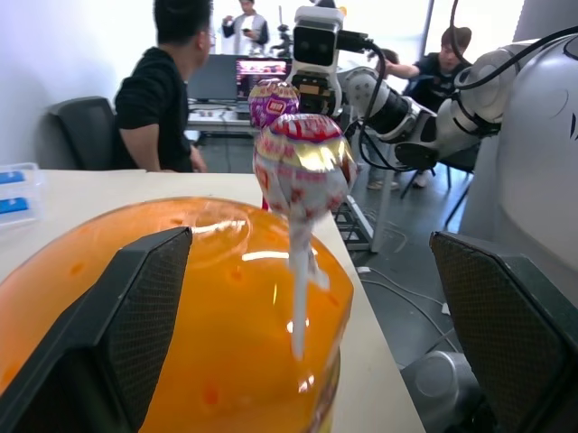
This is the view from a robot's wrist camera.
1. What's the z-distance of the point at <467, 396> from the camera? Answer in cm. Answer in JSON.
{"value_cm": 44}
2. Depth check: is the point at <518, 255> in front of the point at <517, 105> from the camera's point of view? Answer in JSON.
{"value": true}
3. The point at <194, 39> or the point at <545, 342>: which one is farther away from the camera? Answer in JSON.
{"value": "point at <194, 39>"}
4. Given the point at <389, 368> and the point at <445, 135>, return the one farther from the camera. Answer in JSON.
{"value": "point at <445, 135>"}
